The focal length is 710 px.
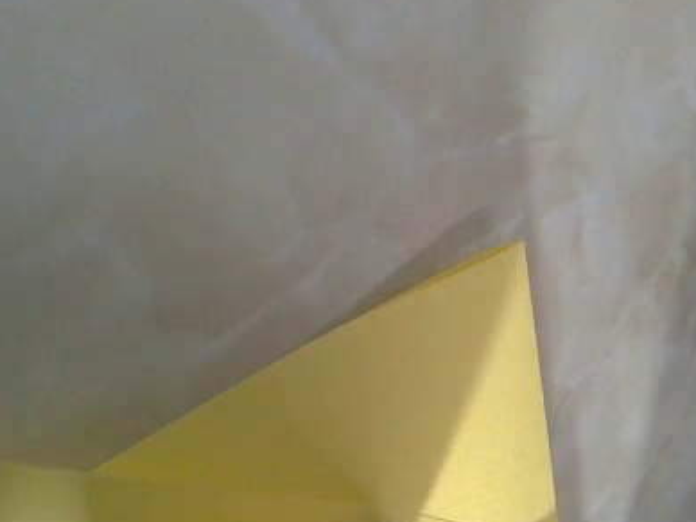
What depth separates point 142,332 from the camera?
0.227ft

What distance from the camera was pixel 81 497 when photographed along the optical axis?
0.066 meters

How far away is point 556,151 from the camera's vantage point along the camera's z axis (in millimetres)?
112

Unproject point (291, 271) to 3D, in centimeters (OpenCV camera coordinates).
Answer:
(-0.6, 0.1, 8.0)

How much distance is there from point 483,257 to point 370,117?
0.094 feet

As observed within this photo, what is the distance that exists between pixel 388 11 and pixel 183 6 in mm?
27

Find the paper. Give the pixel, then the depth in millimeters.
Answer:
(400, 415), 93 millimeters

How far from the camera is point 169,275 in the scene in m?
0.071

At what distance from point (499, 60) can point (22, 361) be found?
0.073 meters

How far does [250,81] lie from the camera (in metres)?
0.075

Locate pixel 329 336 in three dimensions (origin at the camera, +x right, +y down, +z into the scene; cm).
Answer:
(-0.2, 0.9, 8.5)

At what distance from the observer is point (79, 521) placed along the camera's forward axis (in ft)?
0.218

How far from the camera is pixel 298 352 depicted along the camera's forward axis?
82 millimetres

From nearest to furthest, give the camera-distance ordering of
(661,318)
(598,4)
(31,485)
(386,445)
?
1. (31,485)
2. (386,445)
3. (598,4)
4. (661,318)

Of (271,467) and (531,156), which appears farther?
(531,156)

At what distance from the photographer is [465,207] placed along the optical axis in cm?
9.9

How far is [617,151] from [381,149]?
5.8 cm
